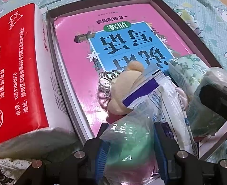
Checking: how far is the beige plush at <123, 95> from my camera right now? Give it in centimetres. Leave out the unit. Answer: 14.2
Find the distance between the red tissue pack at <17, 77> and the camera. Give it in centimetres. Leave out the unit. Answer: 10.3
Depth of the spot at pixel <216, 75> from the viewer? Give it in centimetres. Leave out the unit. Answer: 10.0
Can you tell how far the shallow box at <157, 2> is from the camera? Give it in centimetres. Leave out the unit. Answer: 25.9
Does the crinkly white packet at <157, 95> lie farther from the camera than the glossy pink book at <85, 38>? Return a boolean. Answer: False
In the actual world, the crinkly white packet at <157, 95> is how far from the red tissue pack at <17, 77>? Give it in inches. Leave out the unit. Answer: 4.9
